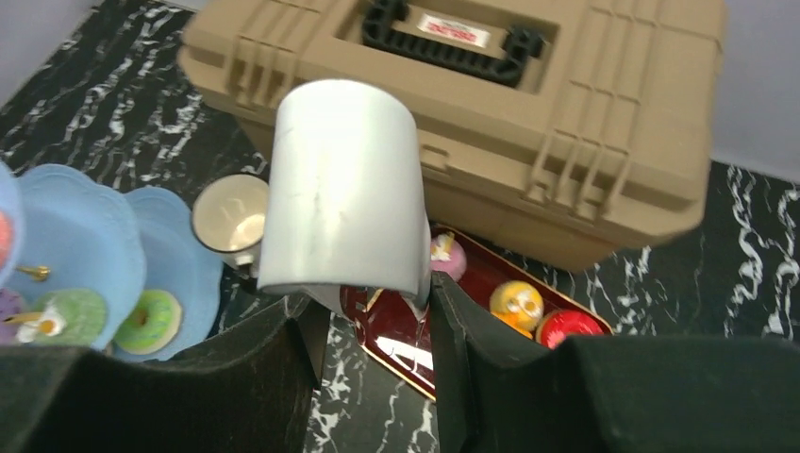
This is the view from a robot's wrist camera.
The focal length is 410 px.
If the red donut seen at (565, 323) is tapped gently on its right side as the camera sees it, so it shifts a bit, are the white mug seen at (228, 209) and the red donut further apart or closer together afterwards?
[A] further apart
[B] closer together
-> [B] closer together
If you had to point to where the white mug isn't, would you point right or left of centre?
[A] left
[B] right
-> [B] right
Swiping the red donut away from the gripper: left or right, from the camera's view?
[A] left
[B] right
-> [B] right
